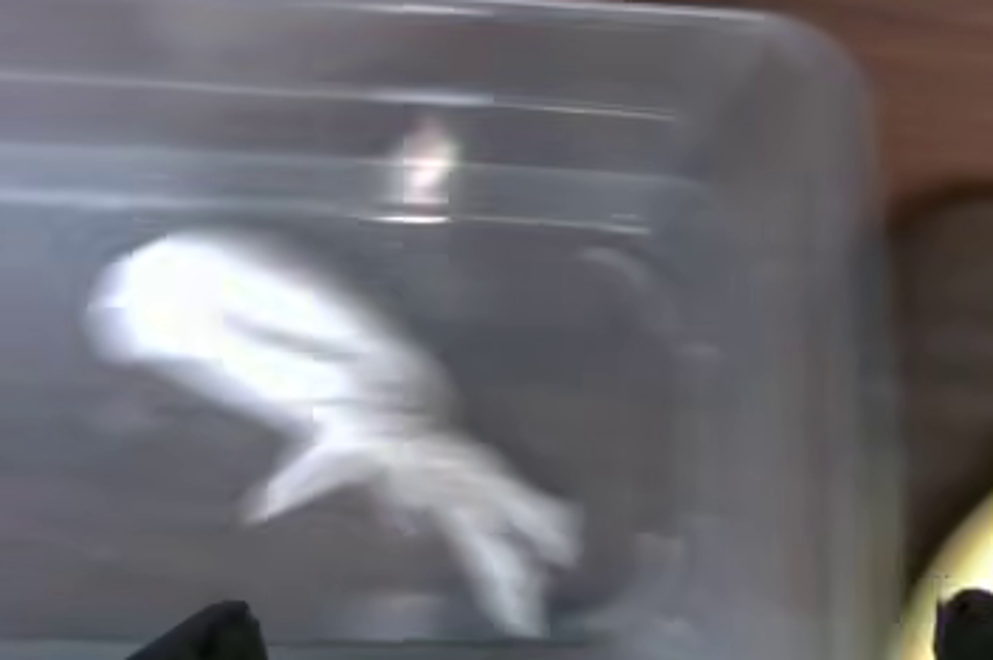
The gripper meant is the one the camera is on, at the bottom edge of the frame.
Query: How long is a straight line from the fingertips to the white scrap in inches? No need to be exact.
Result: About 5 inches
